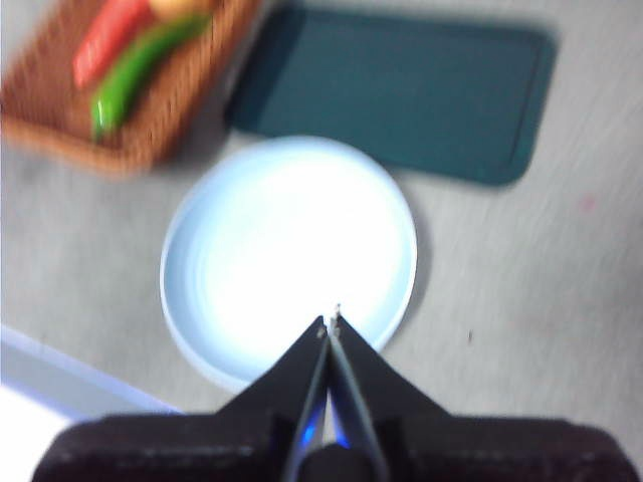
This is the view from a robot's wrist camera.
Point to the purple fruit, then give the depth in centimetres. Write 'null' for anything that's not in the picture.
null

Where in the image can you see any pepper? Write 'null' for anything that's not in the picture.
136,70

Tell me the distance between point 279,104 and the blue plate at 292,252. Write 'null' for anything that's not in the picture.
About 14.1 centimetres.

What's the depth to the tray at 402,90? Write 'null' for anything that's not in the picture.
About 39.0 centimetres.

